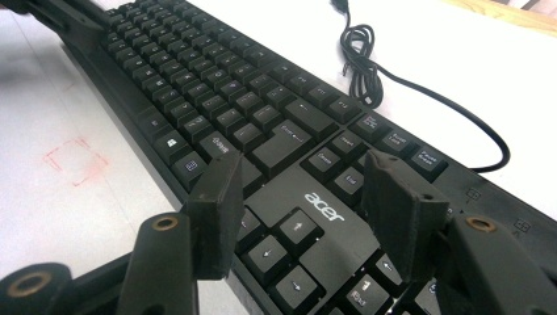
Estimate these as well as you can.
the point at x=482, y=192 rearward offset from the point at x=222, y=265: 69 millimetres
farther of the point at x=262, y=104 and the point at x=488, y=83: the point at x=488, y=83
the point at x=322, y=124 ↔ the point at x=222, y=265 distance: 119 millimetres
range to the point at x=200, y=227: 72 millimetres
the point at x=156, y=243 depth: 62 millimetres
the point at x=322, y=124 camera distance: 175 millimetres
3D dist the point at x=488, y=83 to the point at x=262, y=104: 192 millimetres
